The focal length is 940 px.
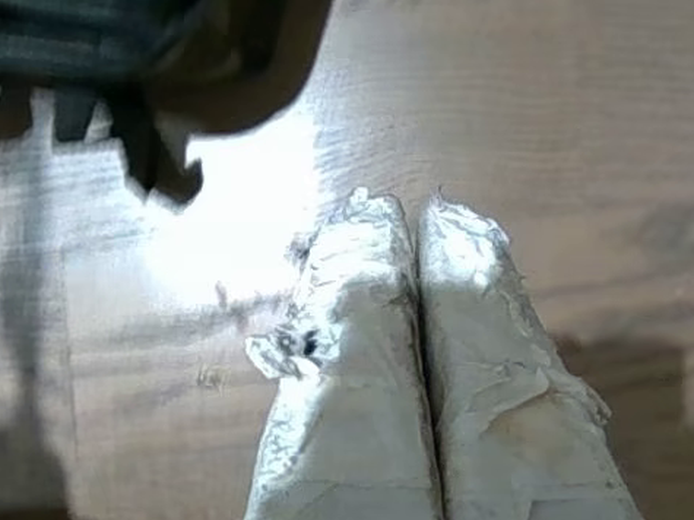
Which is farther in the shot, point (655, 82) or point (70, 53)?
point (655, 82)

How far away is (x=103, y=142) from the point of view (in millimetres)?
587

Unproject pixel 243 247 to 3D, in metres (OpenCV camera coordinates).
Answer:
(-0.064, -0.007, 0.582)

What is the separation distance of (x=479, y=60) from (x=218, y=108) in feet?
0.531

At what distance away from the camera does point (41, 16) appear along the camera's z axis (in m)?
0.420

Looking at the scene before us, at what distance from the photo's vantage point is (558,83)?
574mm

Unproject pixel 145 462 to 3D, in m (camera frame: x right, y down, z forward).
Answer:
(-0.126, 0.127, 0.584)

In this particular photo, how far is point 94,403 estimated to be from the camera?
1.921ft

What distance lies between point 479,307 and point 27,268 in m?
0.538

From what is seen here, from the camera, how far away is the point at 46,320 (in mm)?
587

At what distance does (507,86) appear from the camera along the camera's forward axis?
1.887 ft

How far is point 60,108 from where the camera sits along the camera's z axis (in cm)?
47.4

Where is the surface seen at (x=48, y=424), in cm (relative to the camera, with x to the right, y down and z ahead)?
(-18.7, 10.4, 58.7)

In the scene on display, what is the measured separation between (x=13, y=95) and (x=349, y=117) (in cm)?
21.1

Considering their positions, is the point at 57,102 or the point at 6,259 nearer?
the point at 57,102

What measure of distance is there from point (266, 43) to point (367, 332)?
51.5 cm

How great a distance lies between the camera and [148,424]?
0.584m

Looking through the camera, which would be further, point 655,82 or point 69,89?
point 655,82

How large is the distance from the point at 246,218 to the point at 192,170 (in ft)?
0.147

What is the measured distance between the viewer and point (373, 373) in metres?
0.084

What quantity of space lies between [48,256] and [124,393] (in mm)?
98
